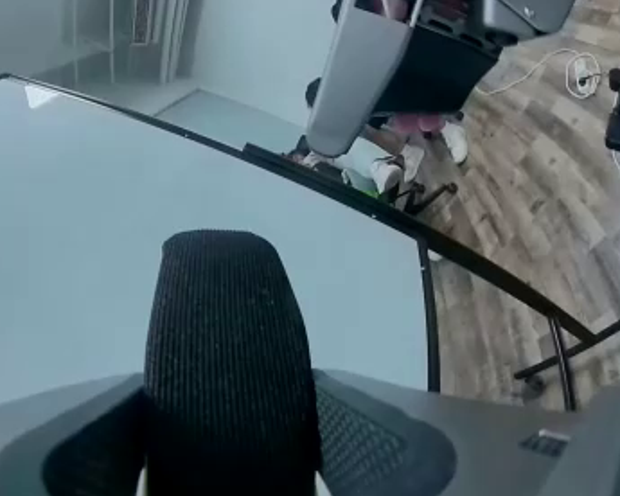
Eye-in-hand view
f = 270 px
Looking at this photo, would you say the point at (292, 79) is nearer to the camera than the eraser at (227, 374)?
A: Yes
B: No
-> B
Looking at this photo, would you say the point at (13, 51) is nearer to the camera than the point at (103, 274)?
A: No
B: Yes
-> A
Looking at this photo, would you say the point at (331, 4) is nearer to the camera than the point at (15, 159)?
A: No
B: Yes
-> A
